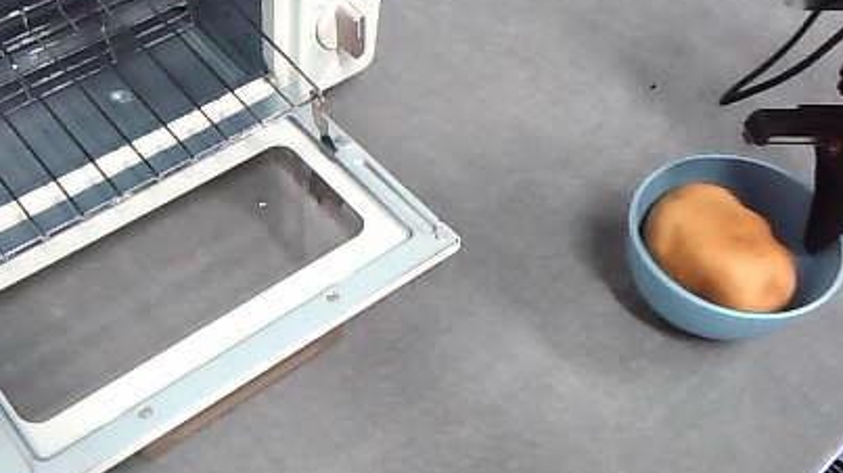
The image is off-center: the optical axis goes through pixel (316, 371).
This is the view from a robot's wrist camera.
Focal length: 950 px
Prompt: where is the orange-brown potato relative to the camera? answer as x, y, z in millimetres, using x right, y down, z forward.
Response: [226, -73, 545]

